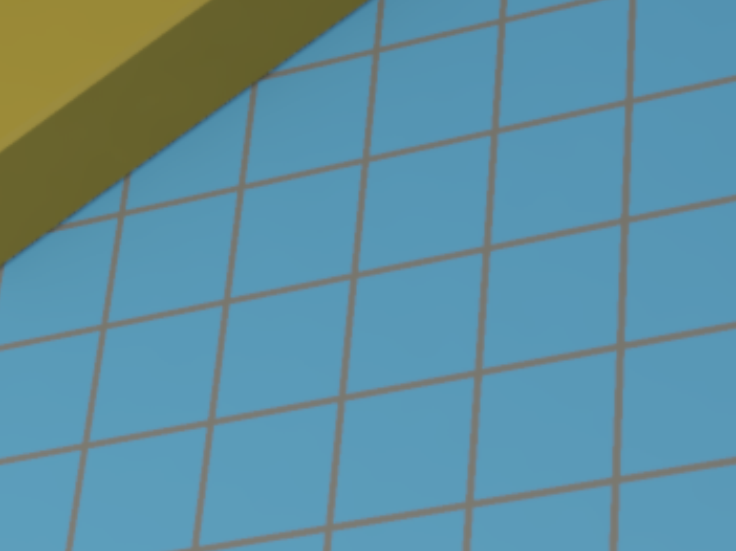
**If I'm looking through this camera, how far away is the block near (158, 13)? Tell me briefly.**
The depth of the block near (158, 13) is 0.550 meters.

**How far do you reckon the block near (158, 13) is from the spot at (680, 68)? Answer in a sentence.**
In the real scene, the block near (158, 13) and the spot at (680, 68) are separated by 0.107 meters, point to point.

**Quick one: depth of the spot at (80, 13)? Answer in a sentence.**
Looking through the camera, the spot at (80, 13) is about 0.561 meters away.

